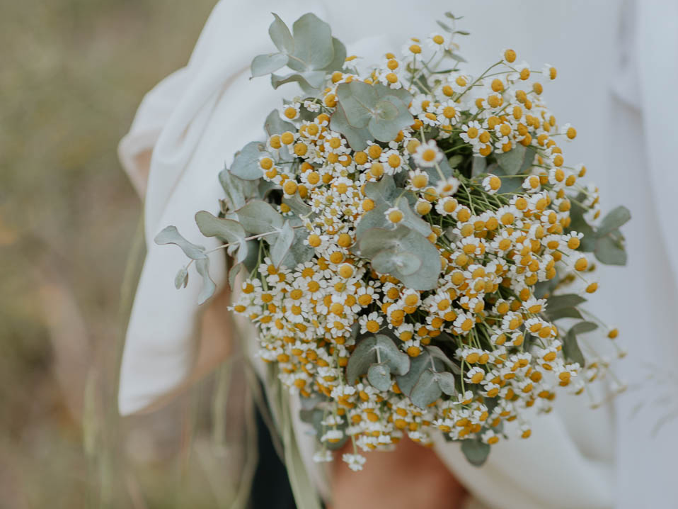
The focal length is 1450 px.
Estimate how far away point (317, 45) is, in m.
1.000
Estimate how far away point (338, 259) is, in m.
0.970
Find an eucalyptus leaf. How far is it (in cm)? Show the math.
Pixel: (402, 256)
Edge pixels: (360, 235), (439, 274)
Size in the image = sqrt((439 - 360)^2 + (274 - 235)^2) = 88 px
Physical size: about 5.7 cm
Depth = focal length * physical size / size in the image = 1450 * 5.7 / 88 = 93.9 cm
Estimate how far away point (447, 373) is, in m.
0.992
